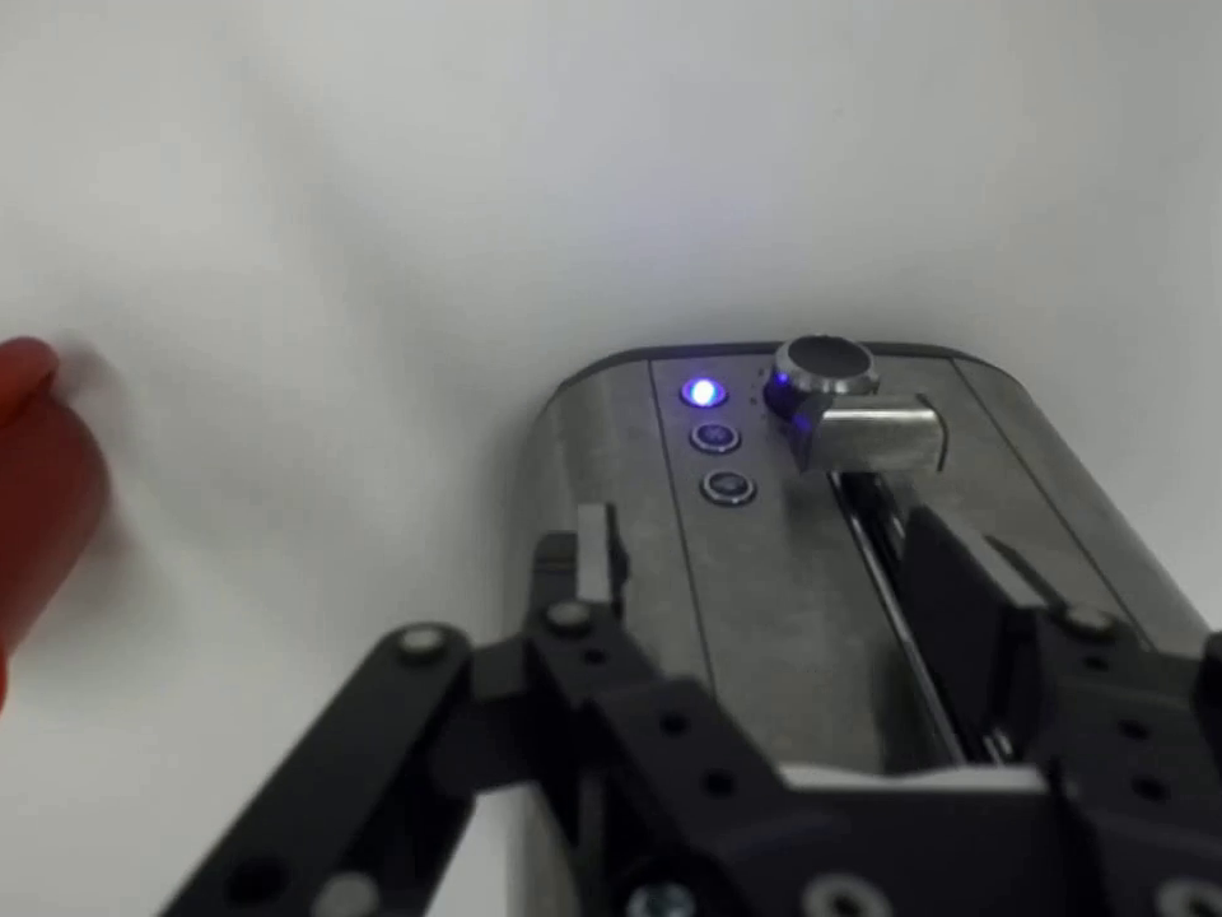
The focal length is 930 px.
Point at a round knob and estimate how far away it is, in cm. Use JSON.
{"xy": [822, 364], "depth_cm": 22.5}
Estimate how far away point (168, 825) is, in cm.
38.0
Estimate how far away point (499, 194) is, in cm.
24.8
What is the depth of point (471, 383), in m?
0.277
